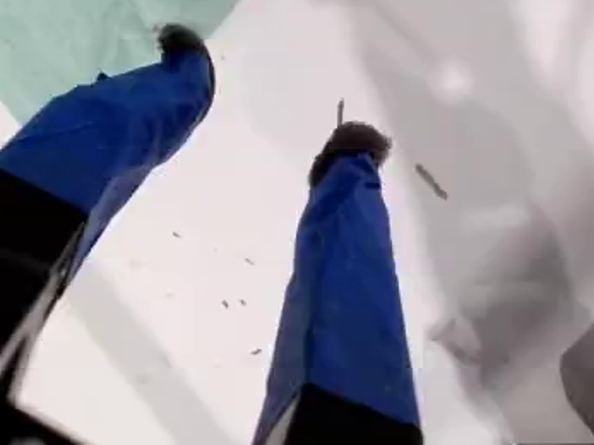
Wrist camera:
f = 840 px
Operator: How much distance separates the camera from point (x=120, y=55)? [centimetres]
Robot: 31.2
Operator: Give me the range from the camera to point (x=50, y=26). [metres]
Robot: 0.317
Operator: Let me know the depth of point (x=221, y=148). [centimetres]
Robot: 31.6
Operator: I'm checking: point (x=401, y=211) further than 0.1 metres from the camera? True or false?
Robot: True
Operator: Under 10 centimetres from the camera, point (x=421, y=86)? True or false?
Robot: False
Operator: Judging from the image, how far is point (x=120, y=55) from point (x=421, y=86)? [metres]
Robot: 0.115
